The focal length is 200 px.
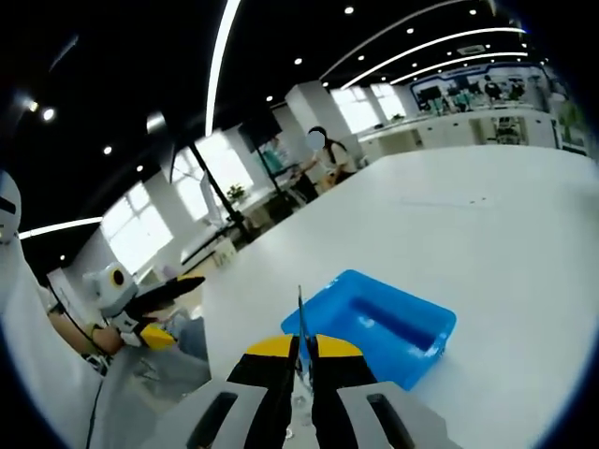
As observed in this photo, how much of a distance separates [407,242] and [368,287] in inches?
6.07

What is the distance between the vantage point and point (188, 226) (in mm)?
3793

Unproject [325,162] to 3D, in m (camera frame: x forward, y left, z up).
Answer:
(2.195, -0.278, 0.920)

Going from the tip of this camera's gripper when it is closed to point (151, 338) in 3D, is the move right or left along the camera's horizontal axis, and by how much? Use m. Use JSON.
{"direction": "left", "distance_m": 0.169}

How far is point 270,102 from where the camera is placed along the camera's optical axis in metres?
3.783

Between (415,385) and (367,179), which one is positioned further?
(367,179)

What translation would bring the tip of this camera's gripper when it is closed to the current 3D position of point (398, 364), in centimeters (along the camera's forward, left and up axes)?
(3.6, -9.9, -7.1)

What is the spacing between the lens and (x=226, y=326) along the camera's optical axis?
370mm

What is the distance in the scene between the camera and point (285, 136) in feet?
13.800

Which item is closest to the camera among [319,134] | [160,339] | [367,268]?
[160,339]

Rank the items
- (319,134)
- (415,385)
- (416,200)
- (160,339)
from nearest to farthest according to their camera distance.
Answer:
(415,385), (160,339), (416,200), (319,134)

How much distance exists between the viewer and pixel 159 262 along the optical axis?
357.5 cm

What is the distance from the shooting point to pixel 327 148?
2043 mm

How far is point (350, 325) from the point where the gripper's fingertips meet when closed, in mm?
142

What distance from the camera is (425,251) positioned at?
286 millimetres

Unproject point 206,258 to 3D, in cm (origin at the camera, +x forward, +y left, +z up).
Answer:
(409.5, 216.2, -42.5)

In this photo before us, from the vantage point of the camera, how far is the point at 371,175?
82.2 cm

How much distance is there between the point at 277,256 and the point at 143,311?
38.5 centimetres

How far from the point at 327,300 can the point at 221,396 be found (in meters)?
0.222

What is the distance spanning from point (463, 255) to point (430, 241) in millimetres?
76

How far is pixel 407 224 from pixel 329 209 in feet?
1.134

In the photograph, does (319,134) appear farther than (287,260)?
Yes

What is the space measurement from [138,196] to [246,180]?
2604 mm

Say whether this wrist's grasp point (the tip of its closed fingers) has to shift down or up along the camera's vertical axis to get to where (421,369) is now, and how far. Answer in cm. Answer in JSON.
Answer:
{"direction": "down", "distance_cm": 4.0}

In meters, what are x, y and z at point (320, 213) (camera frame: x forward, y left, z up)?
(0.693, -0.067, 0.093)

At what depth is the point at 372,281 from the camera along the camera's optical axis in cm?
22.6
